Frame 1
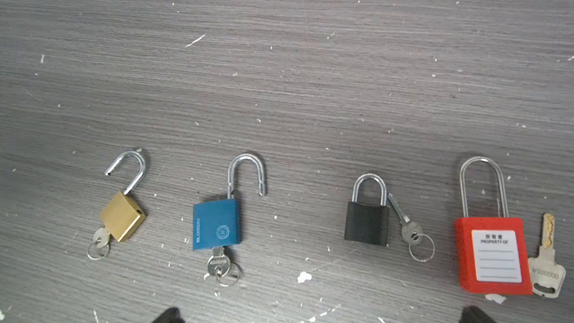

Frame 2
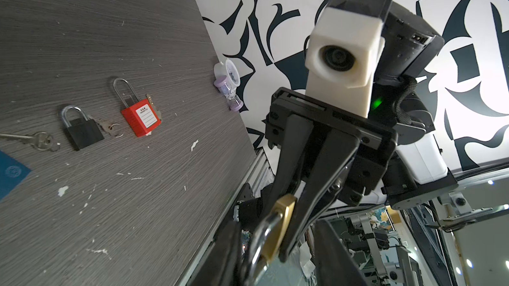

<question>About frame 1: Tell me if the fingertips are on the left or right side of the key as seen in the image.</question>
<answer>left</answer>
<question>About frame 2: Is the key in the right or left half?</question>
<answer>left</answer>
